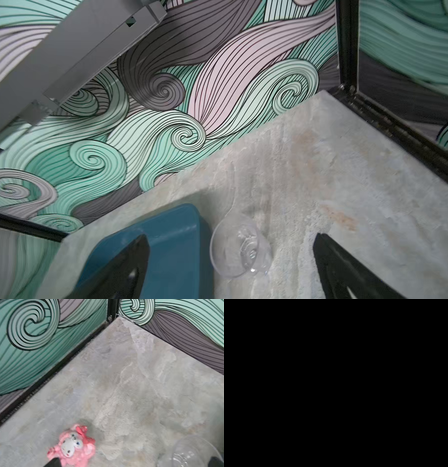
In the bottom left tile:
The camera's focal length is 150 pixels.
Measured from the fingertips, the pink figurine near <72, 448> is 18cm away.
